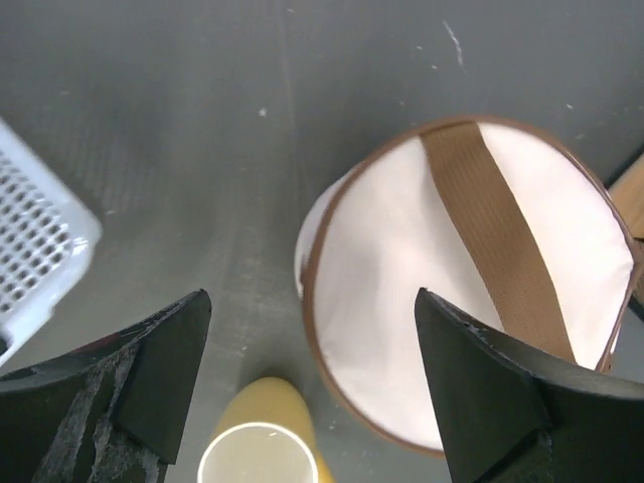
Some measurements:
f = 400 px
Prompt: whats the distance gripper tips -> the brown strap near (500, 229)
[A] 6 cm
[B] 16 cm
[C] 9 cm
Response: C

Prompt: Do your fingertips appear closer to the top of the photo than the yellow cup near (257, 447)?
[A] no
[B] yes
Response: B

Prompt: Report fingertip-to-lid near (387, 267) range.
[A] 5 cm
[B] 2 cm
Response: A

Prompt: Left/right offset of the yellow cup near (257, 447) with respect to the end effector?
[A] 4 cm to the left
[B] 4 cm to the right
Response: A

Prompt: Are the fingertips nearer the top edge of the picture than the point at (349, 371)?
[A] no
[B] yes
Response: B

